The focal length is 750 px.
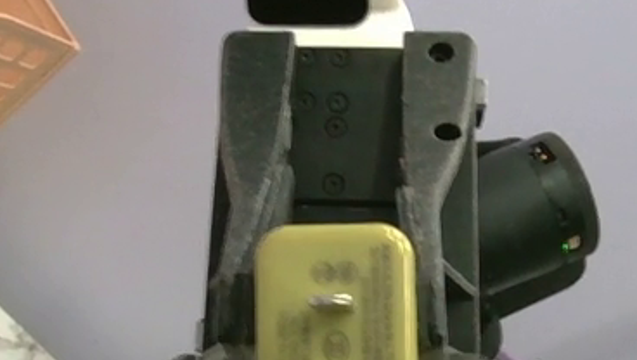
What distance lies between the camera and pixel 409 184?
0.181 m

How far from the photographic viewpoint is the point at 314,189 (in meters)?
0.224

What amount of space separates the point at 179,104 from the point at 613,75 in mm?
397

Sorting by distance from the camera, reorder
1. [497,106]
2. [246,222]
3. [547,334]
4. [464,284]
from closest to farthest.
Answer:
[246,222] → [464,284] → [497,106] → [547,334]

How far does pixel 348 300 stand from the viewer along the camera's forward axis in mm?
121

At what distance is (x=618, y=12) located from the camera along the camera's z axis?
663 millimetres

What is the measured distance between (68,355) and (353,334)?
741mm

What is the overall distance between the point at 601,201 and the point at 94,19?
0.497 meters

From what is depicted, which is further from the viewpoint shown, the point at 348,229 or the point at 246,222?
the point at 246,222

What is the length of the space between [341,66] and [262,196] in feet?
0.232

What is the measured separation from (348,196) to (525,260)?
0.109m

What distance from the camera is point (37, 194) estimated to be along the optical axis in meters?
0.750

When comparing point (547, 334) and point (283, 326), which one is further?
point (547, 334)

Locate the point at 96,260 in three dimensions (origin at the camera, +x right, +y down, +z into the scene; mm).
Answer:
(-223, 83, 763)

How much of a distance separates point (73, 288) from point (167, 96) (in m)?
0.225

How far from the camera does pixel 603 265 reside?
2.370 ft

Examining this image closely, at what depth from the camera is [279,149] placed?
19.8 cm

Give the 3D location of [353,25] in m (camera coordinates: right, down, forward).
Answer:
(0.012, -0.051, 0.258)

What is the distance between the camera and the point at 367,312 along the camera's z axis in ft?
0.401

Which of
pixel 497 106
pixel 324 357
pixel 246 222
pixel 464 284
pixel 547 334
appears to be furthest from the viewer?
pixel 547 334

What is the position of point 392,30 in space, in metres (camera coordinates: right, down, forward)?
(0.025, -0.049, 0.257)

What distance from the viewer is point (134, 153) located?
0.731m

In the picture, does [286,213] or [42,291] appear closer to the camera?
[286,213]
